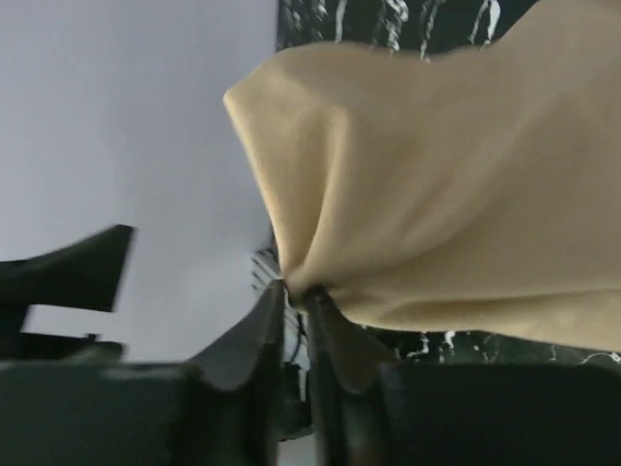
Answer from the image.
Roughly how far is the spot at (116, 215) from the spot at (383, 20) in the actual scene? No need to be exact.
459 mm.
Roughly how far is the spot at (85, 120) from the spot at (67, 43) in the actual scene? No need to be exact.
95 mm.
Measure the straight-line distance from the spot at (79, 247) to the spot at (419, 143). No need to be exact.
204 mm.
Estimate the distance between the camera and the spot at (79, 247). No need to be exact.
253 mm.
